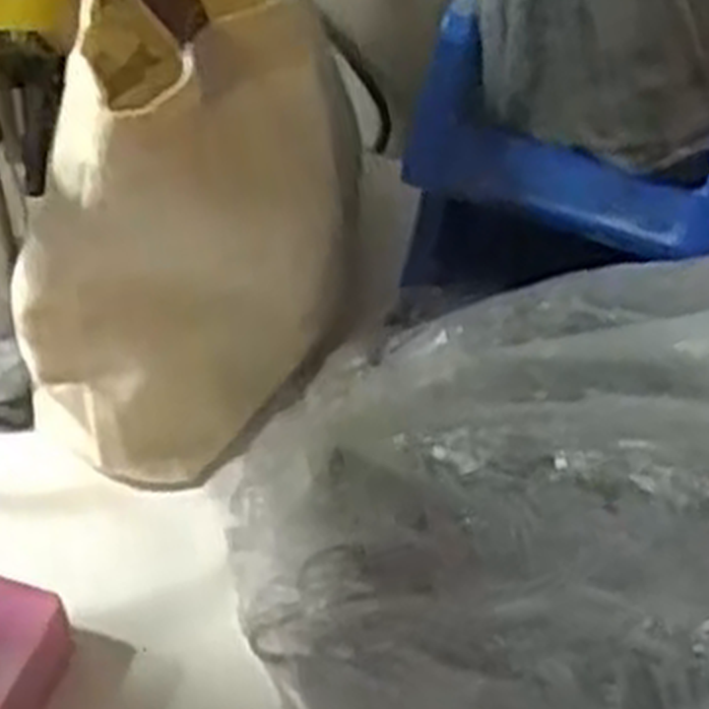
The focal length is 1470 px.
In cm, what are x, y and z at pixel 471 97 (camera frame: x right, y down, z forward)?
(4.6, -10.0, 56.9)

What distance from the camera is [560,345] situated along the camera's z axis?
43.3 centimetres

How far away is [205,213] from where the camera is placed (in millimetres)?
509

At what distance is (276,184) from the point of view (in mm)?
519

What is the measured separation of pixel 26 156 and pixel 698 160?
250mm

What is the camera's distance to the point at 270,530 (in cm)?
48.7

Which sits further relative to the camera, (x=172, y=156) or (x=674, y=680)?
(x=172, y=156)

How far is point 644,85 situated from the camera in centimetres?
54.0

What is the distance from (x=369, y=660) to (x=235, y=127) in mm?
184

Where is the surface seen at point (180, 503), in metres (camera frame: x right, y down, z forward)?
(-0.070, 0.059, 0.589)

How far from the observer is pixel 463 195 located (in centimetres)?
58.5

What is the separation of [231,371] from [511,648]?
242 mm

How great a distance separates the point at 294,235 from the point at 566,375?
0.152 m

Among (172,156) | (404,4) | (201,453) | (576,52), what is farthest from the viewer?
(404,4)

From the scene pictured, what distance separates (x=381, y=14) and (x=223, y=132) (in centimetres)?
31.9

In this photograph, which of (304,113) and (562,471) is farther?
(304,113)

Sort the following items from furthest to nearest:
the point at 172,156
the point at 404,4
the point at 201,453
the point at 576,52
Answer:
the point at 404,4
the point at 201,453
the point at 576,52
the point at 172,156

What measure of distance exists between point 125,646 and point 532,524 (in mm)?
226

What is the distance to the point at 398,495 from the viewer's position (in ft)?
1.434

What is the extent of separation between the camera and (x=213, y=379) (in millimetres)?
579

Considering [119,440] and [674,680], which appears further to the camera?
[119,440]

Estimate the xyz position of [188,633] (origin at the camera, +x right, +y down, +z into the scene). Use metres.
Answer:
(-0.062, 0.103, 0.548)

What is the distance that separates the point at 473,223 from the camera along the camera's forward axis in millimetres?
588
